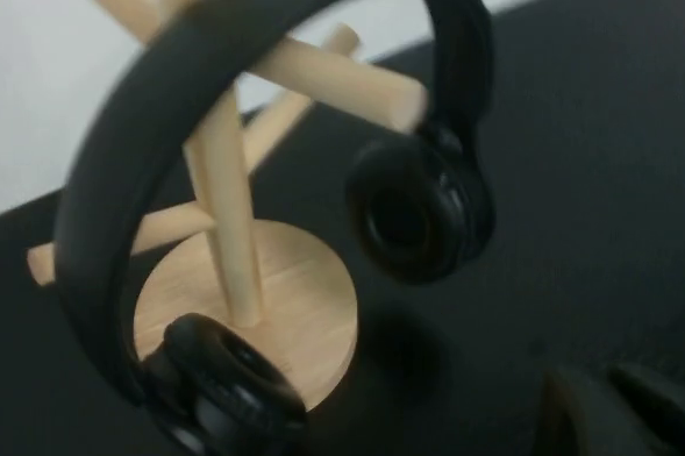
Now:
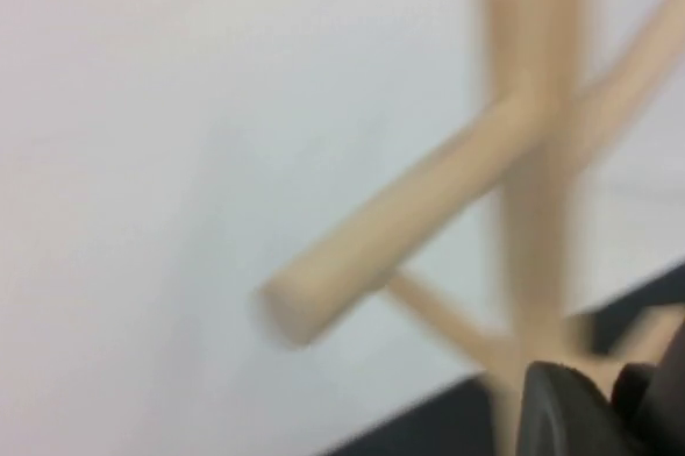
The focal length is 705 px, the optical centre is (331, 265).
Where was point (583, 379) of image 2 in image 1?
on the gripper
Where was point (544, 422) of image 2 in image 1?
on the gripper
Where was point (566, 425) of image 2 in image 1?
on the gripper
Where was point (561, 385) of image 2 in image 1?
on the gripper
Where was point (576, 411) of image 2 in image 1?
on the gripper
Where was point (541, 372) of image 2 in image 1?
on the gripper
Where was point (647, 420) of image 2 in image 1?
on the gripper
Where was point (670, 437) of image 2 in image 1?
on the gripper
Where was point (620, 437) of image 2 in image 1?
on the gripper
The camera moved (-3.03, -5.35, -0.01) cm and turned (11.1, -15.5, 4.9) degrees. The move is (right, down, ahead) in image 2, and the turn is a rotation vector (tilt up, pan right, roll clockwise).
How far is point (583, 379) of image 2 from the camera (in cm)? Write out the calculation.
Same point in image 1: it moves with the camera, so can't triangulate
Depth ≈ 10.7 cm
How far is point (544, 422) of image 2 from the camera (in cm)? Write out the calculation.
Same point in image 1: it moves with the camera, so can't triangulate
Depth ≈ 10.1 cm
